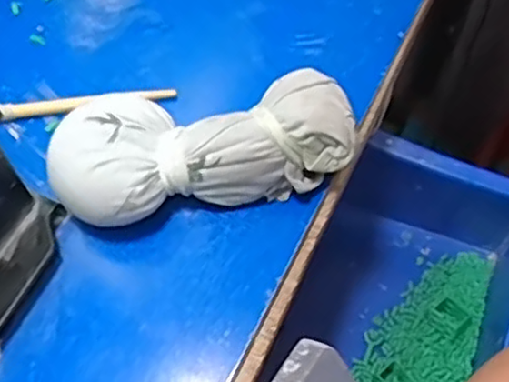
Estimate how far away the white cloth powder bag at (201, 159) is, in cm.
30.2
